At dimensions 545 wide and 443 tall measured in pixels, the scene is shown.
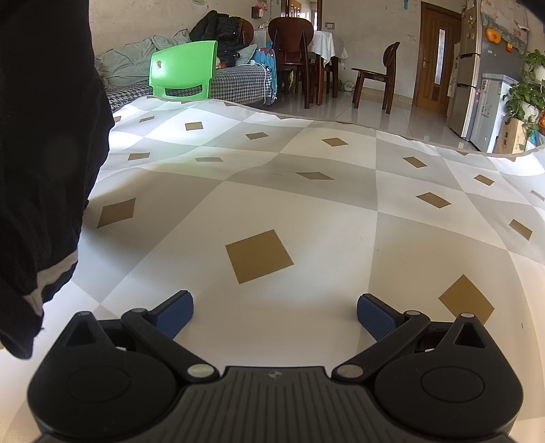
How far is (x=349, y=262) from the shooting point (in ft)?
0.590

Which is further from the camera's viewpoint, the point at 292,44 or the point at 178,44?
the point at 292,44

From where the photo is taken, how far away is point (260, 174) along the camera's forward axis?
30.3 centimetres

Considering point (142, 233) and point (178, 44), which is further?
point (178, 44)

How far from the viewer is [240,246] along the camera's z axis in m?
0.194

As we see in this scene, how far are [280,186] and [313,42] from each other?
2.166m

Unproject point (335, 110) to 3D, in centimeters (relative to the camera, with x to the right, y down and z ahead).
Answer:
(54.4, -112.5, 204.3)

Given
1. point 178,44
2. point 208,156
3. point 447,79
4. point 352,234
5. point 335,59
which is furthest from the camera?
point 447,79

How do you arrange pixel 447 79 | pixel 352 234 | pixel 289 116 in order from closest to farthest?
1. pixel 352 234
2. pixel 289 116
3. pixel 447 79

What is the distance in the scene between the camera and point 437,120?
2380 millimetres

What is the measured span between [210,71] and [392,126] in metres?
1.648

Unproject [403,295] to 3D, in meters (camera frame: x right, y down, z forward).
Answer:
(0.087, 0.040, 0.154)

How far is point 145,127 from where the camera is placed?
53.8 centimetres

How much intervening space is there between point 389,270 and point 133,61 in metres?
1.565

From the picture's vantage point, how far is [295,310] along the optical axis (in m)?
0.149

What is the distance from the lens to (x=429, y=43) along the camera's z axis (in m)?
2.622

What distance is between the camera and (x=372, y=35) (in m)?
2.912

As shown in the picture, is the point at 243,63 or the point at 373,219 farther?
the point at 243,63

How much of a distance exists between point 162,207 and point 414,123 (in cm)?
251.5

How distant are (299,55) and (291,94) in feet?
2.519

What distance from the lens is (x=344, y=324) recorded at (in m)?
0.140

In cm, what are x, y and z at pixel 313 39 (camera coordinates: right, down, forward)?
(32.9, -167.7, 167.8)

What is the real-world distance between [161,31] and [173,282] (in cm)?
190.6
